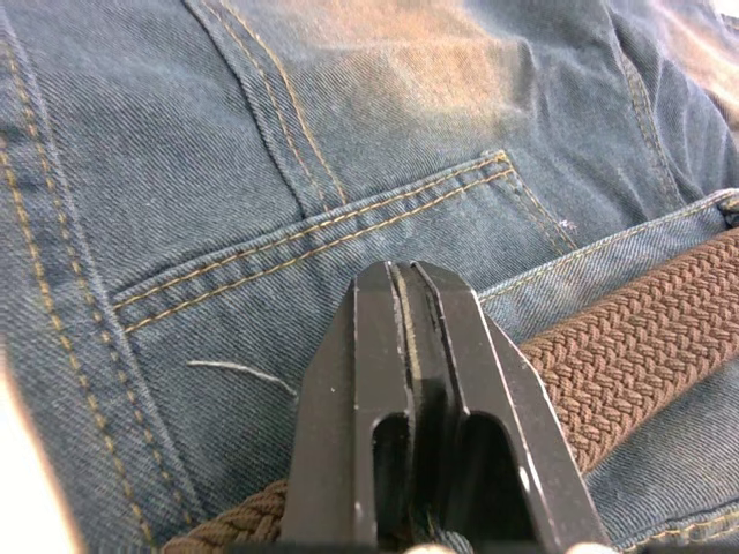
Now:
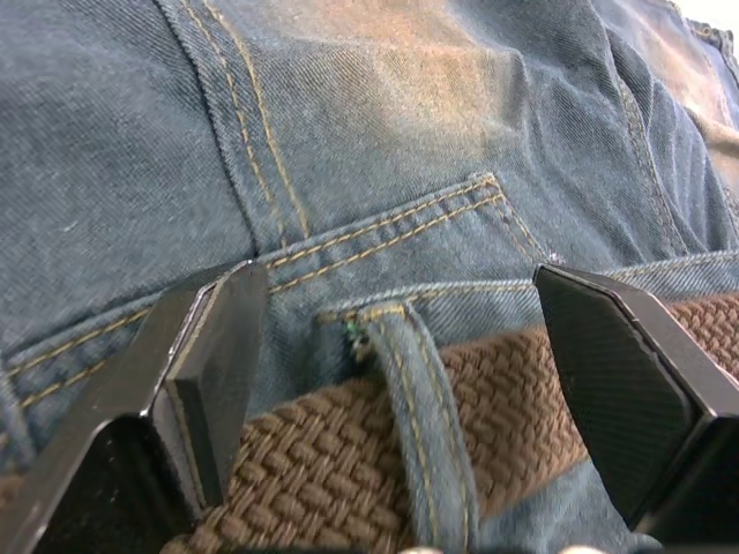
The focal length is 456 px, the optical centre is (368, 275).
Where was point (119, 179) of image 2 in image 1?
[186, 165]
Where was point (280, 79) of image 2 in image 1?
[309, 82]
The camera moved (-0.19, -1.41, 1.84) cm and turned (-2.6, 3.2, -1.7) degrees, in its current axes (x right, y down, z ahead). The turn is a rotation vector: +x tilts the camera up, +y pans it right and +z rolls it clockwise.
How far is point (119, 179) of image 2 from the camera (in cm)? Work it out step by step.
In image 1: (186, 165)
Lens distortion: small
With the camera's turn undone = (186, 165) rotated by (2.6, -3.2, 1.7) degrees = (157, 134)
Disparity in y = 134 - 179 = -45 px
Pixels from centre = 134 - 275 = -141 px
Depth = (focal length * move down - pixels from centre * move ahead) / disparity = (456 * (-1.41) - (-141) * 1.84) / (-45) = (-642.96 - (-259.44)) / (-45) = -383.52 / (-45) = 8.5 cm
